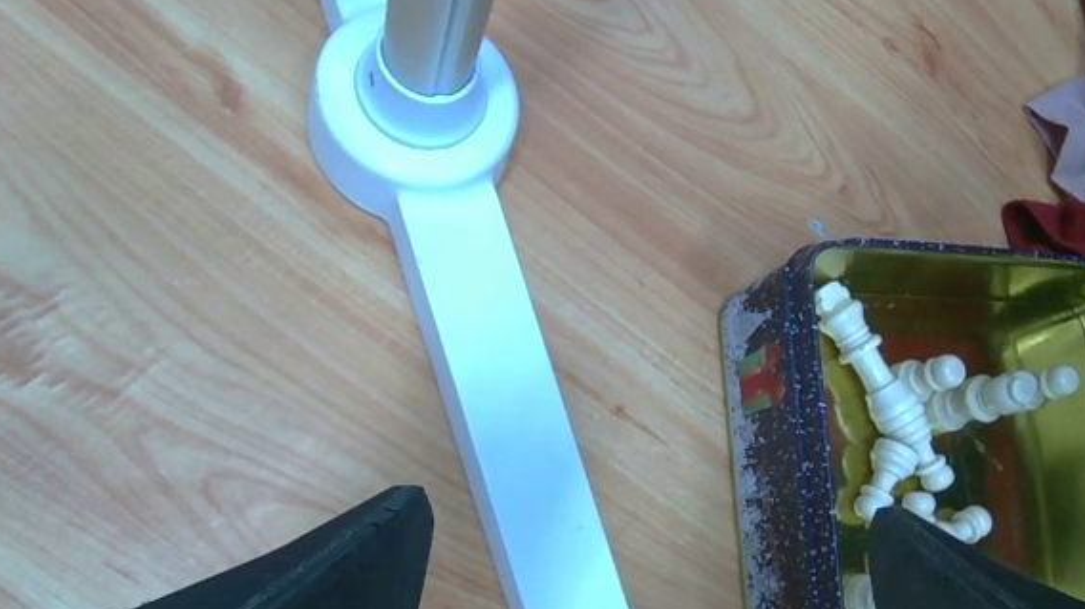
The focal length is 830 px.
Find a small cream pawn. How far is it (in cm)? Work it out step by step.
Pixel: (931, 377)
Opposite edges: (905, 382), (966, 372)
Apparent size = sqrt((966 - 905)^2 + (382 - 372)^2) = 62 px
Physical size: about 2.1 cm
Distance = focal length * physical size / apparent size = 830 * 2.1 / 62 = 28.1 cm
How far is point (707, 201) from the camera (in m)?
0.293
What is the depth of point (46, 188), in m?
0.218
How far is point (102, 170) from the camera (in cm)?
22.3
